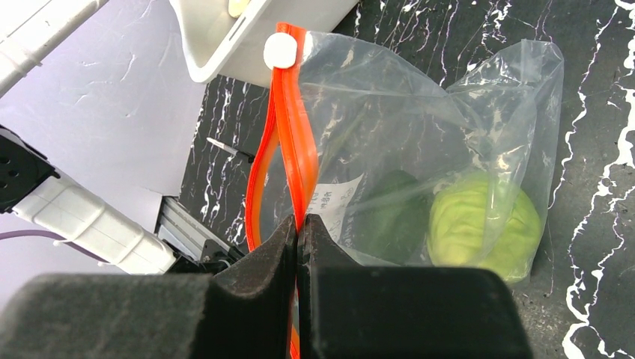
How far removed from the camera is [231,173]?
61.6 cm

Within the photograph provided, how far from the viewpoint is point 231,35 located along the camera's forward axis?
39.9 centimetres

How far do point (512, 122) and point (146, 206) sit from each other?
29.34 inches

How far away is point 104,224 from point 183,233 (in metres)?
0.32

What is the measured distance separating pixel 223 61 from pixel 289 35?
30.1 centimetres

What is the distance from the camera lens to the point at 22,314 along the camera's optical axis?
0.106 feet

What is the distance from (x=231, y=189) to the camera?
610 mm

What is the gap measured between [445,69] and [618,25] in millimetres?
144

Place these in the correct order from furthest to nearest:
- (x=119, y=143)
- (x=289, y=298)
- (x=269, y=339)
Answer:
(x=119, y=143), (x=289, y=298), (x=269, y=339)

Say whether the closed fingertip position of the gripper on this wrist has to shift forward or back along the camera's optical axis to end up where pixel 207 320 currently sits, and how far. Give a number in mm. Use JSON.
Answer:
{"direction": "back", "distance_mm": 112}

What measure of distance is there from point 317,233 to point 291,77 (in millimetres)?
68

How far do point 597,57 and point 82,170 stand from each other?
800mm

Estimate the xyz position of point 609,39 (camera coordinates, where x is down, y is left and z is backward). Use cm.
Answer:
(-12.3, -25.0, -27.5)

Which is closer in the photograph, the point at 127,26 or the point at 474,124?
the point at 474,124

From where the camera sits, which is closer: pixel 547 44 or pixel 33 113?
pixel 547 44

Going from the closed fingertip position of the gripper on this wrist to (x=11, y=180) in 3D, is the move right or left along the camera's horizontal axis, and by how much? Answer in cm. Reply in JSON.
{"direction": "left", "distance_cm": 28.9}

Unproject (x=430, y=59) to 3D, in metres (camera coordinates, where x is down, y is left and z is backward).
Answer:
(-0.145, -0.132, -0.380)

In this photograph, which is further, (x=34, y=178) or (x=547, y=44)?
(x=34, y=178)

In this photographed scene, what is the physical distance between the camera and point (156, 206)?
0.77 meters

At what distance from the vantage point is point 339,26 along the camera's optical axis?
0.48 metres

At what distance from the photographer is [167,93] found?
704 millimetres

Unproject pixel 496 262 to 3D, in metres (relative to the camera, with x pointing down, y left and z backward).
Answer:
(0.061, -0.138, -0.249)

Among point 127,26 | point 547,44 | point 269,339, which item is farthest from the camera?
point 127,26

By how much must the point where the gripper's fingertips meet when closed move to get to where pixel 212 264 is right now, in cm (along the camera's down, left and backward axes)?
(12.3, 17.2, -40.5)

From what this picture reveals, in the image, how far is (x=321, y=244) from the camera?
106 millimetres

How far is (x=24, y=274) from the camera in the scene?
62.4 cm

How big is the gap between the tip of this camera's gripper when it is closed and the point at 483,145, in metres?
0.25
